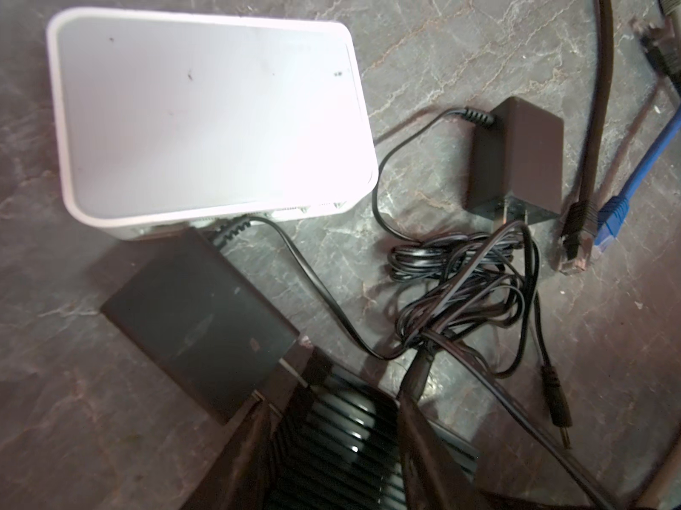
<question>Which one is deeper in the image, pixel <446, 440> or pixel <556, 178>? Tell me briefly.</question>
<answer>Pixel <556, 178>, by depth.</answer>
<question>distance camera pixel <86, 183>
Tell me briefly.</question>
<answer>Estimated at 85 mm.</answer>
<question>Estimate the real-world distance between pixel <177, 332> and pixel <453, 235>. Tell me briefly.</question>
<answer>Around 122 mm.</answer>
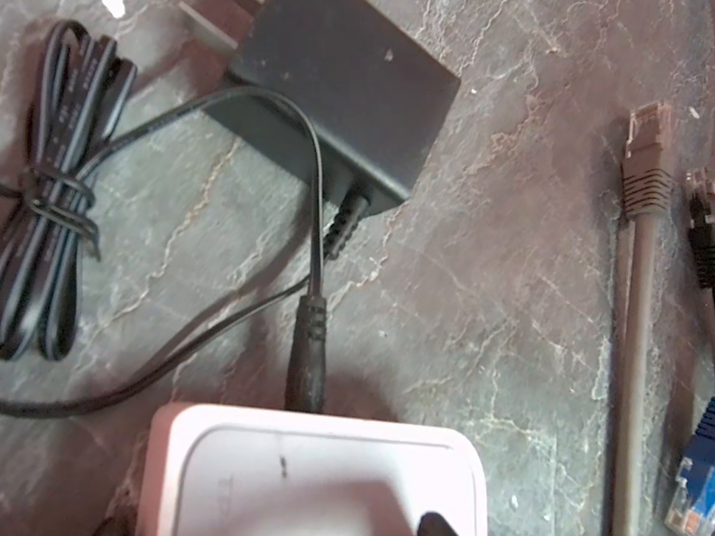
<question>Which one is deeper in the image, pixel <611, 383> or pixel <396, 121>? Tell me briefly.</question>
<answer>Pixel <611, 383>, by depth.</answer>
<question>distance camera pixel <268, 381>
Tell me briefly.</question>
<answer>Estimated at 115 mm.</answer>
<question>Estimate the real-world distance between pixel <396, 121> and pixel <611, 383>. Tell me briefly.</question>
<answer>Around 114 mm.</answer>
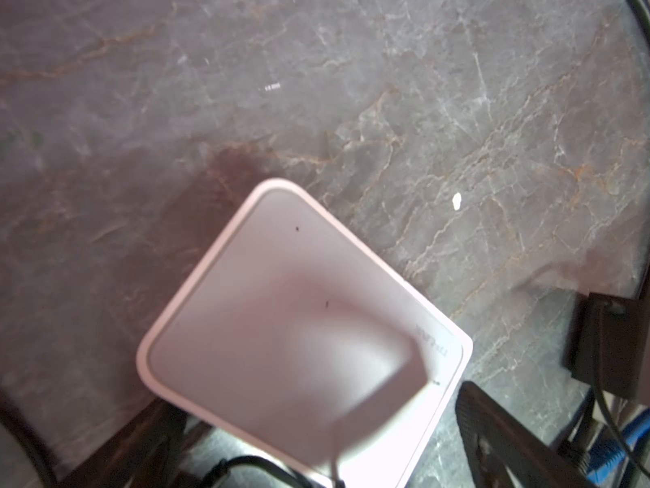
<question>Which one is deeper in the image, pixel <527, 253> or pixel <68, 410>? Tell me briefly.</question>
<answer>Pixel <527, 253>, by depth.</answer>
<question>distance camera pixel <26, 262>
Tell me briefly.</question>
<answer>Estimated at 83 mm.</answer>
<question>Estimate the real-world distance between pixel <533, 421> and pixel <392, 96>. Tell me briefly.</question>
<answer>Around 182 mm.</answer>
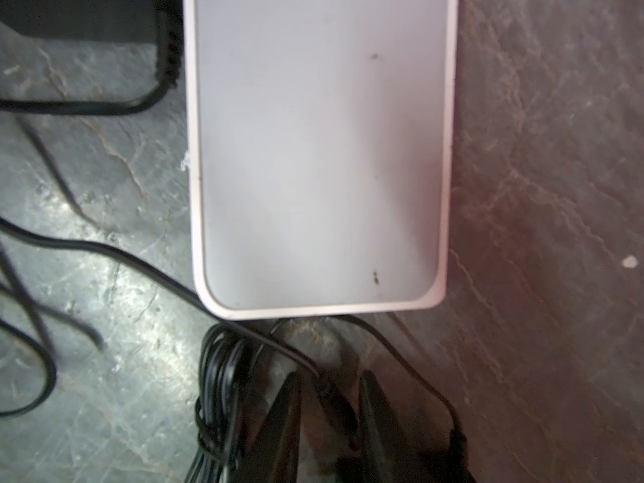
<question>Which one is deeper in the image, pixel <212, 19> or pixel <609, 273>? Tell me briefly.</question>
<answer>Pixel <609, 273>, by depth.</answer>
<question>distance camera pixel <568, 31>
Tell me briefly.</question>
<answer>Estimated at 101 mm.</answer>
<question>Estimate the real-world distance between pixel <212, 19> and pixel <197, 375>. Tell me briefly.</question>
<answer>Around 98 mm.</answer>
